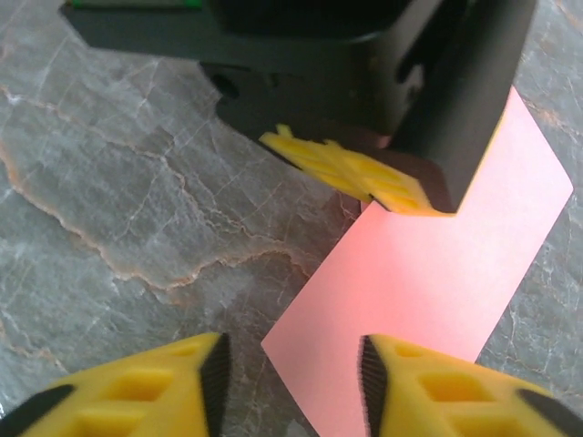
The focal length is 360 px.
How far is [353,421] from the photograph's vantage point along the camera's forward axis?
0.421 ft

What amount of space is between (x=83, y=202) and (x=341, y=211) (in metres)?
0.094

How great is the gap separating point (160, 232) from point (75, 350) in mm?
43

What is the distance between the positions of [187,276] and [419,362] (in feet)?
0.261

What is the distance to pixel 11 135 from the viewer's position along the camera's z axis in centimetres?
11.3

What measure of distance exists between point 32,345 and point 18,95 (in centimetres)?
8.0

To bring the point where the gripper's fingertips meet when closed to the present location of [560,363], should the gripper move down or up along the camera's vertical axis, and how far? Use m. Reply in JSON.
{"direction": "down", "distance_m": 0.037}

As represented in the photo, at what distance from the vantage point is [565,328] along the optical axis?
0.178 metres

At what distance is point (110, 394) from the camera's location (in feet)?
0.209

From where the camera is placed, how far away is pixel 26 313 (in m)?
0.103

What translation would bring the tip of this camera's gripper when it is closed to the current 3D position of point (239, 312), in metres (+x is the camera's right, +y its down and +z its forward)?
(-0.020, -0.001, 0.031)

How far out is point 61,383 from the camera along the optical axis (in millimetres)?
65

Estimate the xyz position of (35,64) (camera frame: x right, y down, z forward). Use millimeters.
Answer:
(-89, -52, 120)

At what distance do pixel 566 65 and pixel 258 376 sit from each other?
276 mm

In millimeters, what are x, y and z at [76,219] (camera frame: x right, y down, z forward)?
(-70, 1, 113)

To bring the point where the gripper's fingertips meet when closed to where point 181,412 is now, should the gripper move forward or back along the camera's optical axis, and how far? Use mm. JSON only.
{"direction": "back", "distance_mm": 34}

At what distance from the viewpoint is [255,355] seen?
0.402 ft

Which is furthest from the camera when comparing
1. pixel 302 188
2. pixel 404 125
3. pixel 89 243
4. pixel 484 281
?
pixel 484 281

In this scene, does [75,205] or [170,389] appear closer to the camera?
[170,389]

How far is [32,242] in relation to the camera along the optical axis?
4.24 inches

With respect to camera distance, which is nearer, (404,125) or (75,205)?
(404,125)

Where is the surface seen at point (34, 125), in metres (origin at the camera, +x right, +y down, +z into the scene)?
(-0.086, -0.030, 0.116)

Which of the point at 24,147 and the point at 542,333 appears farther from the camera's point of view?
the point at 542,333

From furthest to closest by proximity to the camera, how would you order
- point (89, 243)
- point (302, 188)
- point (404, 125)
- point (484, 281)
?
1. point (484, 281)
2. point (302, 188)
3. point (89, 243)
4. point (404, 125)

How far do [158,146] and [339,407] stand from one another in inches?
4.53

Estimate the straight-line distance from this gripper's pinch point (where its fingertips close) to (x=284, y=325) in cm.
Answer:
3.6

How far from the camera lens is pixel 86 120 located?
12.2 cm
